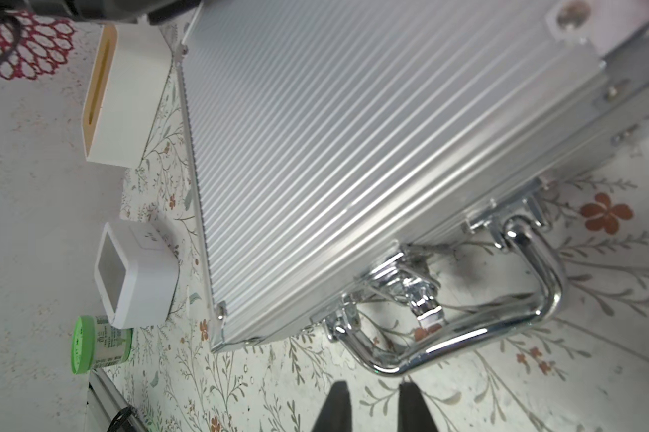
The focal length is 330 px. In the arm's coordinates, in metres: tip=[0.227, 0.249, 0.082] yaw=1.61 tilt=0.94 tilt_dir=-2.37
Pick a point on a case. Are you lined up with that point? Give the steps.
Case: pixel (366, 127)
Going straight down, the gripper lands at: (481, 362)
Gap right in the picture: about -0.008 m
Gap up in the picture: about 0.081 m
Picture right, in the arm's axes = (cos(yaw), sin(yaw)) = (cos(1.61), sin(1.61)) = (-0.039, 0.999)
Picture up, in the arm's axes = (-sin(yaw), cos(yaw)) = (-0.999, -0.039)
Move = gap right * picture right + gap up * picture up = -0.008 * (-0.039, 0.999) + 0.081 * (-0.999, -0.039) = (-0.081, -0.011) m
Goal = tip + move = (0.227, 0.249) + (-0.081, -0.011) = (0.146, 0.238) m
Distance to move = sqrt((-0.081)^2 + (-0.011)^2) = 0.082 m
Lined up (within 0.02 m)? 0.082 >= 0.02, so no
